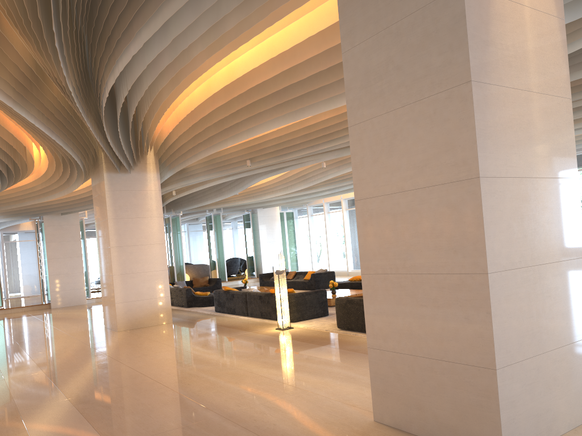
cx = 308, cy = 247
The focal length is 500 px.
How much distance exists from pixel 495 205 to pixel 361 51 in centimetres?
170

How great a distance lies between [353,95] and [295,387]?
3.13 metres

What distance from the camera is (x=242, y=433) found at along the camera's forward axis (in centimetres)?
425

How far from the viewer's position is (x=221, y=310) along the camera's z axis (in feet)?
41.8

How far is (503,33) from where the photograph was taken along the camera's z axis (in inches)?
137

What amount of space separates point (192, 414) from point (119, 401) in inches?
46.4

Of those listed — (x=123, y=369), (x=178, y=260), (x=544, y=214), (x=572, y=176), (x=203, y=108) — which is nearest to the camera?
(x=544, y=214)

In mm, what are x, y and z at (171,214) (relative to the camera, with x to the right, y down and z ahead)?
(-6039, -1425, 22294)

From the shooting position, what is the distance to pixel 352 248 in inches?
897

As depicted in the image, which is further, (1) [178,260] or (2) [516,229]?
(1) [178,260]

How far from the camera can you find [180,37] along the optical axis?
5.26 metres

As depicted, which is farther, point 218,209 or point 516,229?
point 218,209

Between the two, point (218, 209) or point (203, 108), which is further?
point (218, 209)

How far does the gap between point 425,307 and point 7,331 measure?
12.7m

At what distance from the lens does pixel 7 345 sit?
1051cm

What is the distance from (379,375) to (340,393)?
3.53ft

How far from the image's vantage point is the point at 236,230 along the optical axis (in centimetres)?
3188

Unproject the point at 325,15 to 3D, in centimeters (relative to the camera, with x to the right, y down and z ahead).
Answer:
(19, -256, 556)

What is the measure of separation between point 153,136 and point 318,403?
7.85m

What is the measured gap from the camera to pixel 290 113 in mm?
8016

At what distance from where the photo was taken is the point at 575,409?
3775 millimetres

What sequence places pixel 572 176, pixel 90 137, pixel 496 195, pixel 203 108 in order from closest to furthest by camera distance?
pixel 496 195 < pixel 572 176 < pixel 203 108 < pixel 90 137

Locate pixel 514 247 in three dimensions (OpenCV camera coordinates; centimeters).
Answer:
(140, 0, 343)
